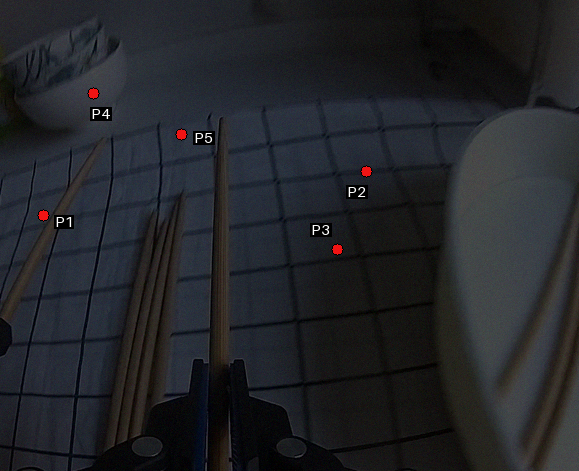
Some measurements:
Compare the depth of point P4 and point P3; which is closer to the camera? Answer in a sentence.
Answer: Comparing point P4 and point P3, the smaller distance from the camera belongs to point P3.
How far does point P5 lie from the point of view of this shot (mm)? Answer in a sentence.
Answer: Looking through the camera, point P5 is about 311 millimetres away.
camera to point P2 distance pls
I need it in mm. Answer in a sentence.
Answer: Point P2 has a depth from the camera of 292 millimetres.
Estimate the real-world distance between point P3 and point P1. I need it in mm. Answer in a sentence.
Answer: Point P3 and point P1 sit about 258 millimetres from each other.
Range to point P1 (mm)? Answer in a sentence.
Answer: The estimated depth of point P1 from the camera is 291 millimetres.
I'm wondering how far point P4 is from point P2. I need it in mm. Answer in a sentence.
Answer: Between point P2 and point P4, the distance is 275 millimetres.
